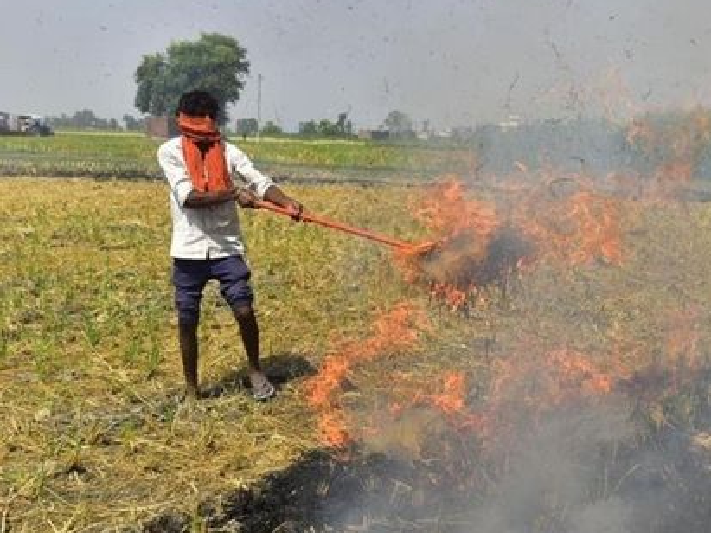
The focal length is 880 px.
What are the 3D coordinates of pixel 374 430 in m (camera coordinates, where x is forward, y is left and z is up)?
(4.76, -0.10, -0.89)

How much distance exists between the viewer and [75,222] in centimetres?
1156

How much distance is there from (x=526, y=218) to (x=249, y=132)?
56.2m

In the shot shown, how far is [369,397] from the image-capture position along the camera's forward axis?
5285 millimetres

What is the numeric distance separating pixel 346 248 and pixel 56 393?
15.8 feet

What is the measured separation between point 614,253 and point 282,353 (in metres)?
2.62

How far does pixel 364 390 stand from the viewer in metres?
5.40

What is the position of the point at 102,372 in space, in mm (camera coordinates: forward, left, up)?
(5514, 1572, -663)

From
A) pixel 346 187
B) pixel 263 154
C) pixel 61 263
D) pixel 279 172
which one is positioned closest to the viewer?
pixel 61 263

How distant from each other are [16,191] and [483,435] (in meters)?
12.9

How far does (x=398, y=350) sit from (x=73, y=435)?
2.36m

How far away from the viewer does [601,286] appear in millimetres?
8044

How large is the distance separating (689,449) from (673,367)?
1.10m

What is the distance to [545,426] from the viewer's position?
15.9 feet

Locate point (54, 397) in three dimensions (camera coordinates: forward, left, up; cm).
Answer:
(506, 172, -75)

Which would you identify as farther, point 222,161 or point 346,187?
point 346,187

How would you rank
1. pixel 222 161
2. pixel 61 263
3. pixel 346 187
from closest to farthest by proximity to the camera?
pixel 222 161 → pixel 61 263 → pixel 346 187

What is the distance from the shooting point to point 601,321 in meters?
6.95

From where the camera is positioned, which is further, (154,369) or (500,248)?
(500,248)

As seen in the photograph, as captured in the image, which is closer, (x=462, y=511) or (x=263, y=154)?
(x=462, y=511)

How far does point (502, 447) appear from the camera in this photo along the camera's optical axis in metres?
4.60

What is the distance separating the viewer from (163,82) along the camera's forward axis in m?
54.0

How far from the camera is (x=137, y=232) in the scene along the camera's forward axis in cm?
1091
